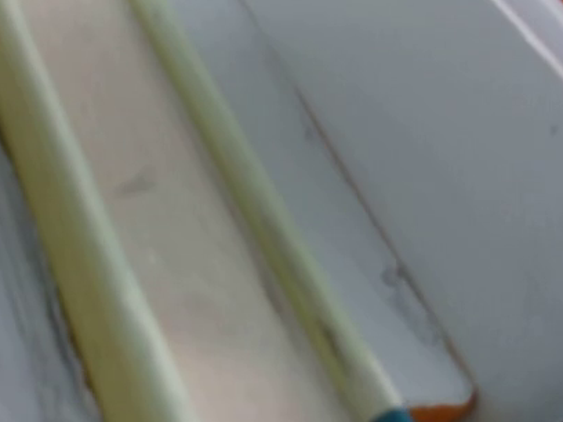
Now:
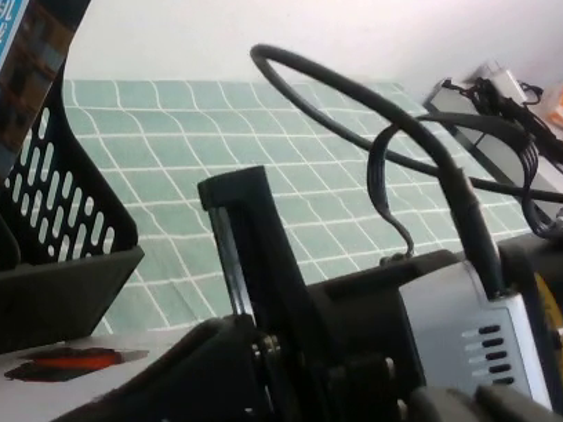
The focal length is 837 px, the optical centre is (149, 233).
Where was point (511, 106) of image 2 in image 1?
out of view
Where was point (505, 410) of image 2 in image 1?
on the gripper
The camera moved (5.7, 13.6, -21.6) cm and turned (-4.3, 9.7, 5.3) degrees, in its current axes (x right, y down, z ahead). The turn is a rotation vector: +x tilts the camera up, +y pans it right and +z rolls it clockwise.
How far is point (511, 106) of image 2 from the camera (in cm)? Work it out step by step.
Same point in image 1: out of view, so can't triangulate
Depth by eye ≈ 133.7 cm
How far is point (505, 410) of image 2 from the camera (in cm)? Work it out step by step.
Same point in image 1: it moves with the camera, so can't triangulate
Depth by eye ≈ 10.4 cm
